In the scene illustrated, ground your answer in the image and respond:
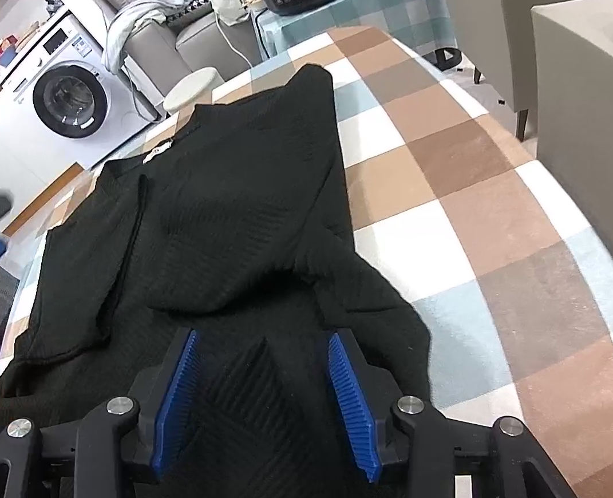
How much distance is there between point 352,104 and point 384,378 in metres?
0.310

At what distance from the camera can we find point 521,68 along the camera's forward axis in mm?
598

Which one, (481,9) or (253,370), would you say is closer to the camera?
(253,370)

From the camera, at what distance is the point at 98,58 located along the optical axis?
1556 mm

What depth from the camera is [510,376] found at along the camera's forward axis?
0.156 metres

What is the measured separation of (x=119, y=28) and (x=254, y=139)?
1.614 meters

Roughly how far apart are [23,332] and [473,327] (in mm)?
503

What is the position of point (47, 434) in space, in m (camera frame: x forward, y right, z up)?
(0.059, -0.062, -0.047)

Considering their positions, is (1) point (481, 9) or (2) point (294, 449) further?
(1) point (481, 9)

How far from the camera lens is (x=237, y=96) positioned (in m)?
0.465

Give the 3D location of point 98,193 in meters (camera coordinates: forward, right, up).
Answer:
(0.462, -0.315, 0.087)

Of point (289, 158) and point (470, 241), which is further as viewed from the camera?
point (289, 158)

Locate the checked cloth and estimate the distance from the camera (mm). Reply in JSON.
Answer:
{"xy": [506, 224], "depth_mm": 204}

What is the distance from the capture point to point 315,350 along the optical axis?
191 mm

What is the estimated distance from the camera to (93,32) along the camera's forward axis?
1471mm

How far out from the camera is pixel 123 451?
5.9 cm

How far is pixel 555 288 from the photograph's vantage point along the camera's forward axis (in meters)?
0.169

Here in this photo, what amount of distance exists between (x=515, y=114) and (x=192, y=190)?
937 mm
